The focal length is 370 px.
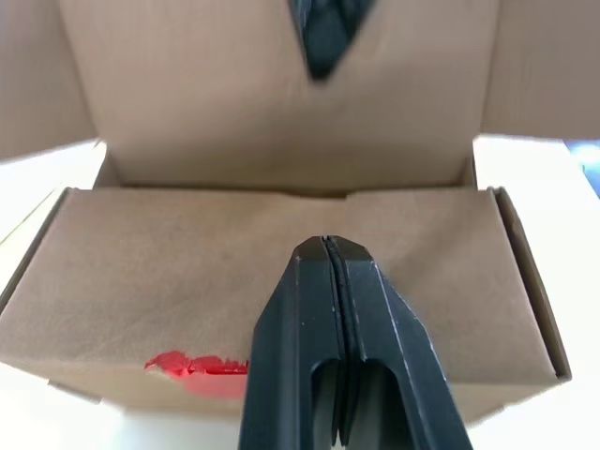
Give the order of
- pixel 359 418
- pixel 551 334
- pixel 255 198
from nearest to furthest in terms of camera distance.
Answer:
pixel 359 418 < pixel 551 334 < pixel 255 198

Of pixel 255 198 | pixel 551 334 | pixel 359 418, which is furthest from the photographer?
pixel 255 198

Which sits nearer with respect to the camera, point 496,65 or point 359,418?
point 359,418

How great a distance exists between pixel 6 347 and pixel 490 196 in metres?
0.142

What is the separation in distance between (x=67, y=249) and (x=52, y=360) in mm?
33

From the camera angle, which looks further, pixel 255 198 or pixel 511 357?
pixel 255 198

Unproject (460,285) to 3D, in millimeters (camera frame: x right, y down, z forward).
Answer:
(42, 15, 96)

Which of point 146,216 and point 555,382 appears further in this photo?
point 146,216

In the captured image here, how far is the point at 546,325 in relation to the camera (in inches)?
3.46

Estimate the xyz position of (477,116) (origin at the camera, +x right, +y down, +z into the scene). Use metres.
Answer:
(0.061, -0.038, 0.126)

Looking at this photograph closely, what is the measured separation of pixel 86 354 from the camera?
9.1 cm

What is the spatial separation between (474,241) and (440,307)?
2.3 centimetres

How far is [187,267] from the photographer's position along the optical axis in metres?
0.103

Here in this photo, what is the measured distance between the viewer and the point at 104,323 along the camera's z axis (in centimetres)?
9.5

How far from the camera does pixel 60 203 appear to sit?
0.410 ft

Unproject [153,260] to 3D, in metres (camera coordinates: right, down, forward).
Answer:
(-0.042, 0.010, 0.106)

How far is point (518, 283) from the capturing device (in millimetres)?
95

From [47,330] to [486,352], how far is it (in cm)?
10.9

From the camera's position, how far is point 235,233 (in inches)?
4.39

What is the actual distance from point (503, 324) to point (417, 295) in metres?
0.021

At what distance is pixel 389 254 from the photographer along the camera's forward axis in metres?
0.103

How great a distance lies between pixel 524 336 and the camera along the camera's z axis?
87 mm
